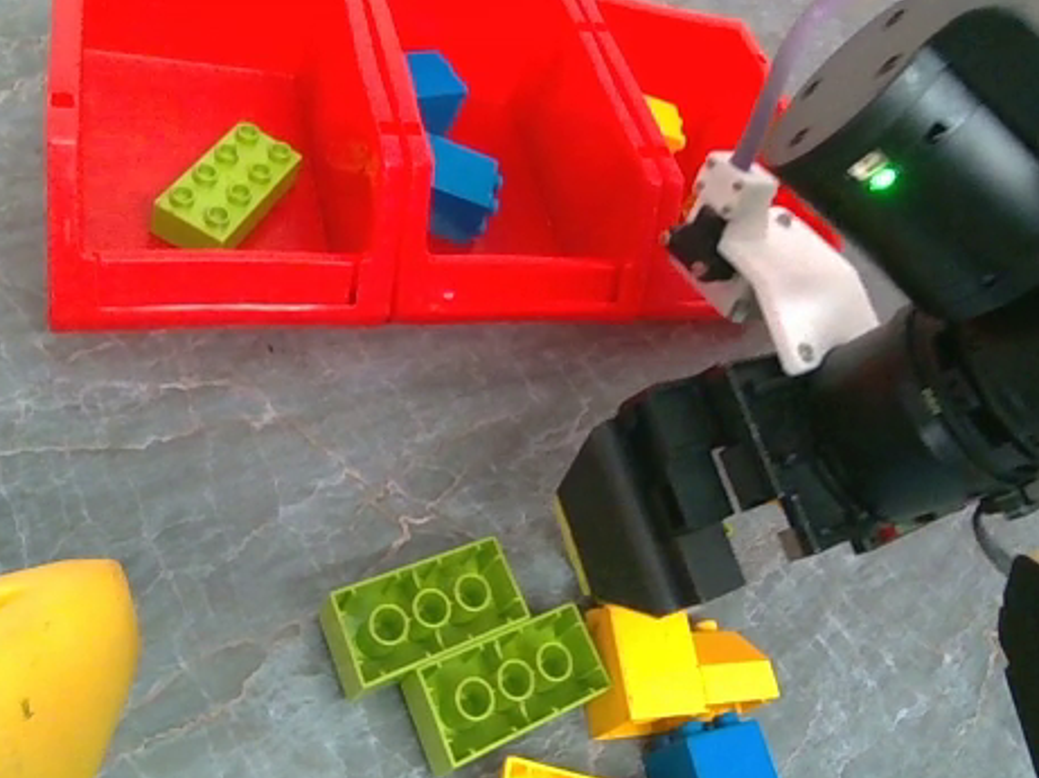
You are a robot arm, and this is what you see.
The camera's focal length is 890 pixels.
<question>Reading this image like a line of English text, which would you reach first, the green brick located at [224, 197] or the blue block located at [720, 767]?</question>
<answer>the green brick</answer>
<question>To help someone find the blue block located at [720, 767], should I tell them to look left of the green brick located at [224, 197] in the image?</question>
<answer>no</answer>
